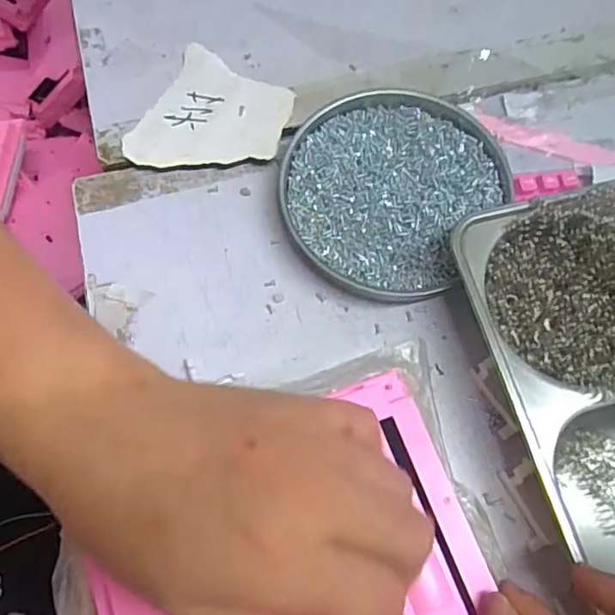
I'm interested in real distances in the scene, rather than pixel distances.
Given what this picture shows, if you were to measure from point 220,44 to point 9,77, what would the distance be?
0.569 metres

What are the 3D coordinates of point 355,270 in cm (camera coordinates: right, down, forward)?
(2.8, -2.2, 34.0)

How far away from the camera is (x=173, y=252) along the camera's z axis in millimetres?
352

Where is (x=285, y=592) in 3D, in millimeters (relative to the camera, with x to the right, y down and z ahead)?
(-6, 84, 168)

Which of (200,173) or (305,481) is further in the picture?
(200,173)

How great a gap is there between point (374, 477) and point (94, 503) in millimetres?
93

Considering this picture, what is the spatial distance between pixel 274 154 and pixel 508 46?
185 mm

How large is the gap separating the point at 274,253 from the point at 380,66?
0.157 m

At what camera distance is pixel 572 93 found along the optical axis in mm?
392

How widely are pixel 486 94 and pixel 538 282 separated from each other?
0.506 feet

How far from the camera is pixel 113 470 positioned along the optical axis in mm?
180

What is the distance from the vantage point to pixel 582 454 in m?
0.302

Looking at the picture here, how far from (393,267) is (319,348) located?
66 mm

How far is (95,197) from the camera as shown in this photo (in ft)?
1.183

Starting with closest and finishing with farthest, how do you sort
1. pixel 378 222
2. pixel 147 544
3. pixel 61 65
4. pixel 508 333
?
pixel 147 544
pixel 508 333
pixel 378 222
pixel 61 65

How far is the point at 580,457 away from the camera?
301 mm

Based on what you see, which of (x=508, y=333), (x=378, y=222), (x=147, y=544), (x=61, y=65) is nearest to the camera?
(x=147, y=544)

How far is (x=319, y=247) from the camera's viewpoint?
0.345 m

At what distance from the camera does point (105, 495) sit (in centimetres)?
17.8

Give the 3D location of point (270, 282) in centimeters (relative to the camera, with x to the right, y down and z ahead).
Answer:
(-2.2, -1.5, 34.5)

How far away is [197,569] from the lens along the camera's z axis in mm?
170

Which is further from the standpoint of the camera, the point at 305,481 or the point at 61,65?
the point at 61,65

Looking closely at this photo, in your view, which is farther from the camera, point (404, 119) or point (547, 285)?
point (404, 119)
